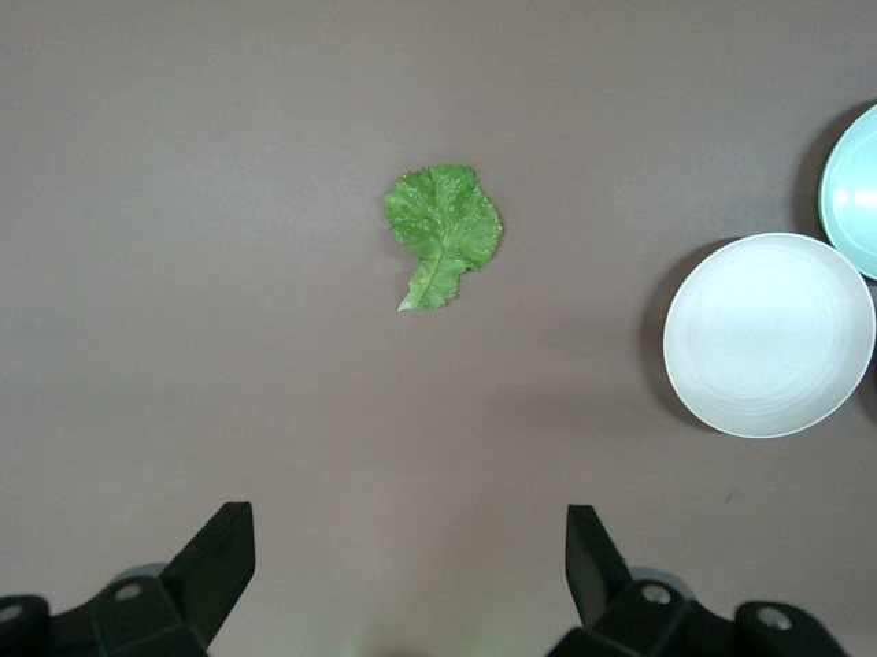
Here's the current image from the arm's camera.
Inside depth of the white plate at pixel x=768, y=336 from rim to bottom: 0.8 inches
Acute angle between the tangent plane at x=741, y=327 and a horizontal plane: 2 degrees
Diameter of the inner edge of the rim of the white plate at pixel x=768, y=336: 8.3 inches
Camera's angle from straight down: 8 degrees
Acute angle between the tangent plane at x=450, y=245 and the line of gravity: 84 degrees
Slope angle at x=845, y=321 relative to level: 27 degrees
